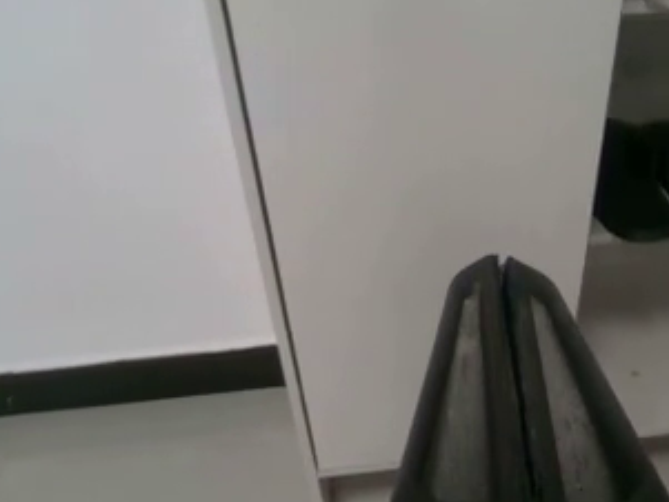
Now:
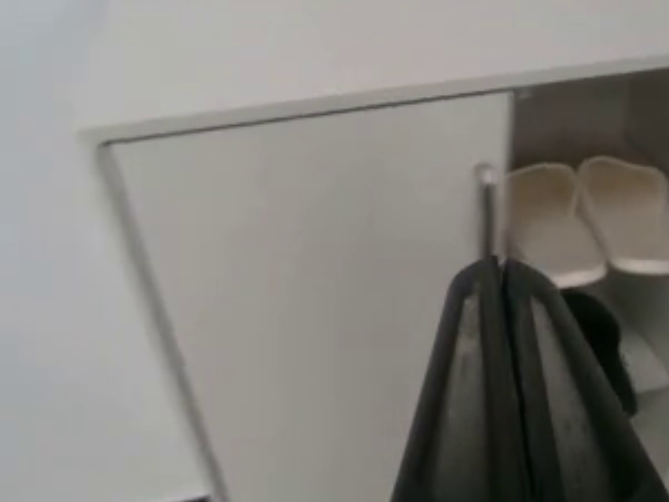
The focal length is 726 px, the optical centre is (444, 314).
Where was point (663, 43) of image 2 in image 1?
out of view
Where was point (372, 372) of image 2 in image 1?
[459, 88]
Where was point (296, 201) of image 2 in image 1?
out of view
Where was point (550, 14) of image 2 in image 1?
out of view
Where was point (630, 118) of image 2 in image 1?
out of view
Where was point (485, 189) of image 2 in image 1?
out of view
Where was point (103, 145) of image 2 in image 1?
out of view
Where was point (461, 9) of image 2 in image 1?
out of view
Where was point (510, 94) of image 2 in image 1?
out of view
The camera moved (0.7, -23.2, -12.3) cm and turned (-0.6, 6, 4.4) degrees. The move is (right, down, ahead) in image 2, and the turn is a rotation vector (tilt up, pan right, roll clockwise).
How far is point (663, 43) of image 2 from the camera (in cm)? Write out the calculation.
Match in image 1: out of view, so can't triangulate
Estimated depth ≈ 55.6 cm
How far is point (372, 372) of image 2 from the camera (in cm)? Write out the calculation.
Match in image 1: (459, 88)
Lens distortion: small
Corrected for the turn = (459, 88) rotated by (0.6, -6, -4.4) degrees = (365, 81)
Disparity in y = 81 - 372 = -291 px
Pixels from centre = 81 - 314 = -233 px
Depth = (focal length × move down - pixels from centre × move ahead) / disparity = (726 × (-23.2) - (-233) × (-12.3)) / (-291) = (-16843.2 - 2865.9) / (-291) = -19709.1 / (-291) = 67.7 cm
